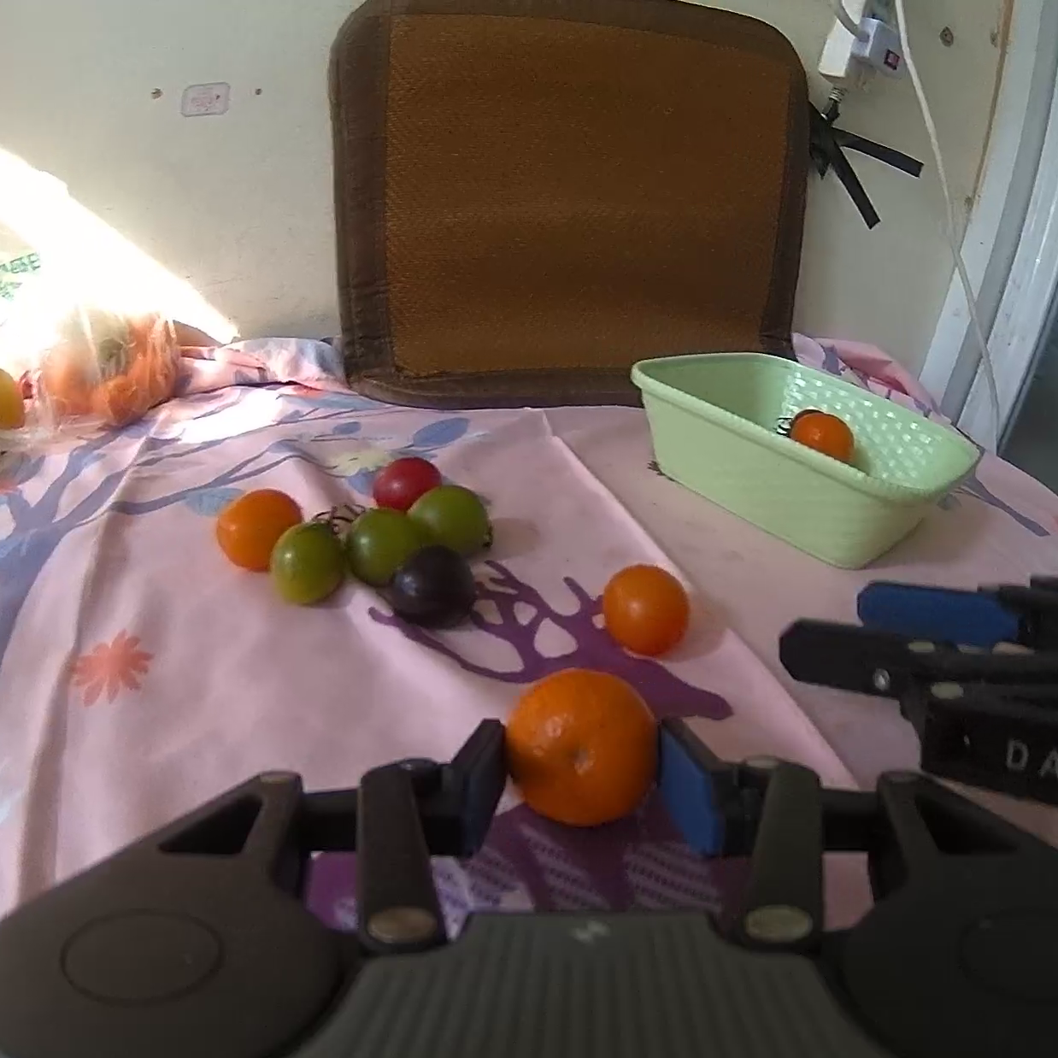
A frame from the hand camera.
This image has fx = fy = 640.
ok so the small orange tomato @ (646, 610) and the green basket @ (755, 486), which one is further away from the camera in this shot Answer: Between the small orange tomato @ (646, 610) and the green basket @ (755, 486), the one lying at greater depth is the green basket.
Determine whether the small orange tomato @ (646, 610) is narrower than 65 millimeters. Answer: yes
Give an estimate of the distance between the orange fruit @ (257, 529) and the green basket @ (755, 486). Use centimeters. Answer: The orange fruit @ (257, 529) and the green basket @ (755, 486) are 21.8 centimeters apart.
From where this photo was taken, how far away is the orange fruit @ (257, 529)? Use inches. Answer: The orange fruit @ (257, 529) is at a depth of 8.2 inches.
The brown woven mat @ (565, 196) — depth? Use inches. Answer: The brown woven mat @ (565, 196) sits 15.9 inches from the camera.
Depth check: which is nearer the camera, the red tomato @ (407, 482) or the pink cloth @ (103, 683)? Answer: The red tomato @ (407, 482) and the pink cloth @ (103, 683) differ in depth, and the closer of them is the pink cloth.
